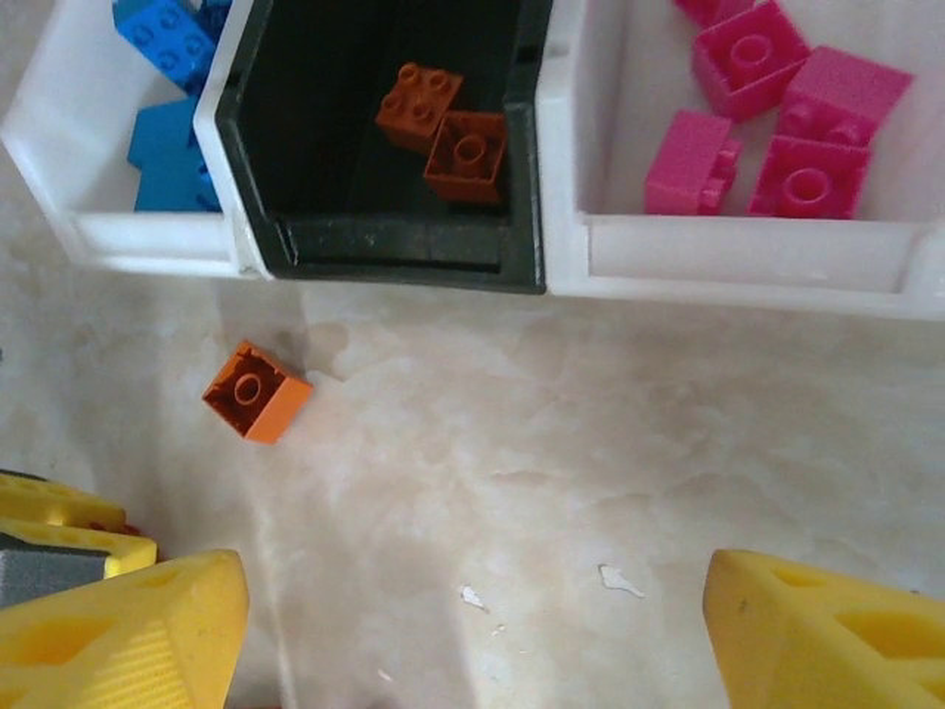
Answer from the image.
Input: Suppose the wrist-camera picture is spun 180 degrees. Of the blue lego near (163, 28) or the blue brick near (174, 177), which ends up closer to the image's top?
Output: the blue brick
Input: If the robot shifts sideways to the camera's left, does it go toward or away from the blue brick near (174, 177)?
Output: toward
